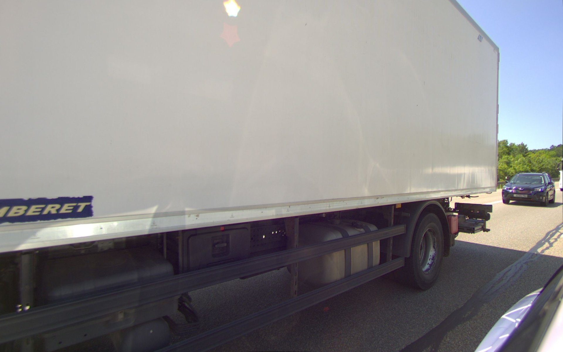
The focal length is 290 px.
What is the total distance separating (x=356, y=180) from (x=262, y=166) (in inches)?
48.2

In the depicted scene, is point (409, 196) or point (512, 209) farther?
point (512, 209)

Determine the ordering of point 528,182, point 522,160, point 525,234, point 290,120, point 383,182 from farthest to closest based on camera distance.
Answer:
point 522,160 → point 528,182 → point 525,234 → point 383,182 → point 290,120

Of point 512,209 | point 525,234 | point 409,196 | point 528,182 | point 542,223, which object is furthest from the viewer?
point 528,182

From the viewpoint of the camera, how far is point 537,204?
48.5 feet

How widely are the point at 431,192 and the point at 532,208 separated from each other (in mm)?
13620

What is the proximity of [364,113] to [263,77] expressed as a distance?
1311 millimetres

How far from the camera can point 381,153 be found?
9.65ft

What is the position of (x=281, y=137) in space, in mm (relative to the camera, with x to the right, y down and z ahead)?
(24, -236, 2018)

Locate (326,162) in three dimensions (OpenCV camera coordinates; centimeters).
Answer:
(40, -8, 235)

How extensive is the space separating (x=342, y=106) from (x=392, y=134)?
867 millimetres

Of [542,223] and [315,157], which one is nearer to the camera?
[315,157]

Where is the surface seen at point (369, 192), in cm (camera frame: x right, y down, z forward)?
(87, 18, 278)

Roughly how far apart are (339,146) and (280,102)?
2.43 ft

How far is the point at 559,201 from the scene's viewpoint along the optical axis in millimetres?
16955

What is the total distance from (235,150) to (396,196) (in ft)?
7.08

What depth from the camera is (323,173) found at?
7.38 feet

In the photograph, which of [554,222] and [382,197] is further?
[554,222]

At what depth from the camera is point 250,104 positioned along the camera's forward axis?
1.72m

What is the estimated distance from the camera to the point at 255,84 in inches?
76.5

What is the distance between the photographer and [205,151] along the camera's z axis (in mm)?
1702

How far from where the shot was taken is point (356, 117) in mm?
2668

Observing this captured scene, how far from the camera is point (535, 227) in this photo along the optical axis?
8468 mm
